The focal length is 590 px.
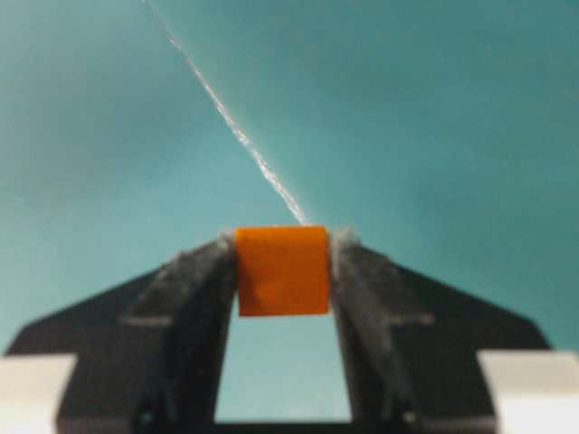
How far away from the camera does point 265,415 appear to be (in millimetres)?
328

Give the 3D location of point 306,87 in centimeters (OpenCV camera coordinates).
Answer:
(1.2, -8.0, 33.9)

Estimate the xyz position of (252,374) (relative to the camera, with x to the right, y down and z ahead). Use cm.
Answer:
(-1.9, 8.4, 33.1)

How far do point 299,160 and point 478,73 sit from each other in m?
0.114

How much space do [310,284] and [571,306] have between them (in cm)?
22.6

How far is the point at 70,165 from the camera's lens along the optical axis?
34.1 cm

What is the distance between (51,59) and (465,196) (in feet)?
0.836

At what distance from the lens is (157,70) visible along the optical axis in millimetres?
355

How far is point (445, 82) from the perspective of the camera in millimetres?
336

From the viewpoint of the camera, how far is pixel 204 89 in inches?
13.94

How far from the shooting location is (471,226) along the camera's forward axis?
326 mm

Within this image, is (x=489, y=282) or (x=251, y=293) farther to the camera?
(x=489, y=282)

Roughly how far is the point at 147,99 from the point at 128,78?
1.7cm

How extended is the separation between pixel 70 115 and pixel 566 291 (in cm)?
29.9

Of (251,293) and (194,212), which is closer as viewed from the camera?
(251,293)

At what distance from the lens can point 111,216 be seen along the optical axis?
1.112ft

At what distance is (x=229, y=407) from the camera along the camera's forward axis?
0.327 metres

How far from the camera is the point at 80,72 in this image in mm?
350

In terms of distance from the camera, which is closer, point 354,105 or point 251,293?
point 251,293

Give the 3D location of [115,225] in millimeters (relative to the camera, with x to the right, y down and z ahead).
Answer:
(-98, 0, 338)

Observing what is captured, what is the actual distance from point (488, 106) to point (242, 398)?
21.6 centimetres
